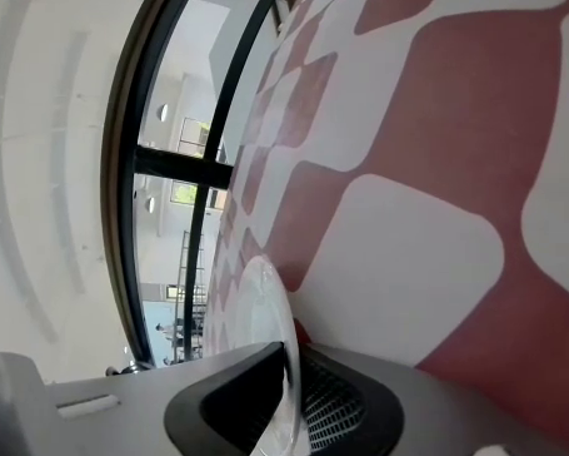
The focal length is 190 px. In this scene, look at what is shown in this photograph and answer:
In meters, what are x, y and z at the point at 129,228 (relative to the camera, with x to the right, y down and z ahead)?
(-0.383, -0.006, 0.396)

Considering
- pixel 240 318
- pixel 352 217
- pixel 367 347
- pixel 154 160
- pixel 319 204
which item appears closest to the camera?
pixel 367 347

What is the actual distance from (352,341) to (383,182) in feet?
0.231

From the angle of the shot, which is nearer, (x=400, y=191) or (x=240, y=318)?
(x=400, y=191)

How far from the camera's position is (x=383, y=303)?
0.209 ft

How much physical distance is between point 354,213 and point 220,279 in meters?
0.310

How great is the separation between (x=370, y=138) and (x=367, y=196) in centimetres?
2.9

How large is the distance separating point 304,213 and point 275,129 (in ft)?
0.402

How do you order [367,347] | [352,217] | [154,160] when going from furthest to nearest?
[154,160] → [352,217] → [367,347]

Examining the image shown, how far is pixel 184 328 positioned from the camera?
24.15 inches

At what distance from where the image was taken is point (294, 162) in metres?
0.146

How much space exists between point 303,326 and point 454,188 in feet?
0.335

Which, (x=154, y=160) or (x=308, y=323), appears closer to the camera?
(x=308, y=323)

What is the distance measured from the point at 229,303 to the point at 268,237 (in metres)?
0.155

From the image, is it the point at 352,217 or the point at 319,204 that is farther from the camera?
the point at 319,204

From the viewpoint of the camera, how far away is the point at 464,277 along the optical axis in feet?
0.134

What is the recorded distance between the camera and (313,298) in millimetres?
102

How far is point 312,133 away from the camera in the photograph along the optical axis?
0.128 m

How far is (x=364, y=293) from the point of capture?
72 millimetres

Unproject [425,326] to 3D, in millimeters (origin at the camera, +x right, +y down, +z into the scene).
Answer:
(46, 31, 47)

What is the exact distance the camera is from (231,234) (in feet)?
0.961

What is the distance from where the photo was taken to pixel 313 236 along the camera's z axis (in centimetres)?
11.1

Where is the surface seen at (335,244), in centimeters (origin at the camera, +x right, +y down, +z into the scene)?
(2.6, 0.8, 9.3)
